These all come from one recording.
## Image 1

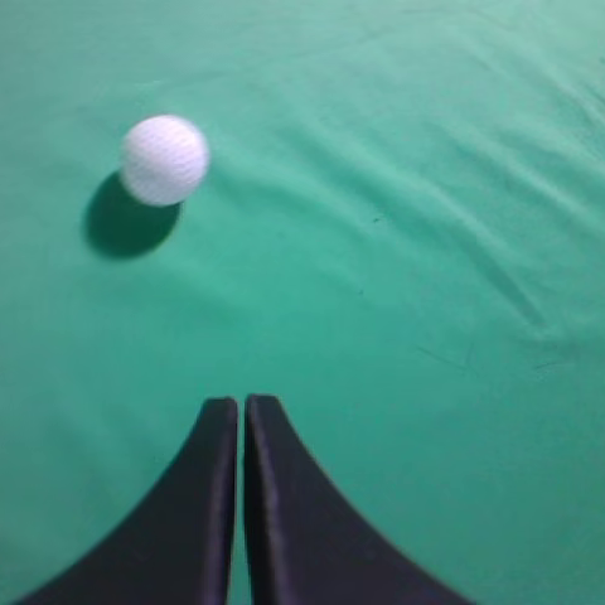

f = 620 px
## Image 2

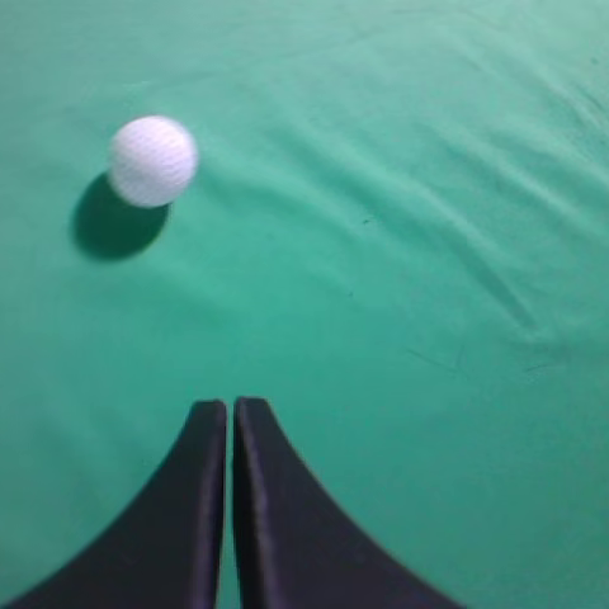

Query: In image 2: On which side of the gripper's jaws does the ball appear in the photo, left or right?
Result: left
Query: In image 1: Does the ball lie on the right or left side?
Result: left
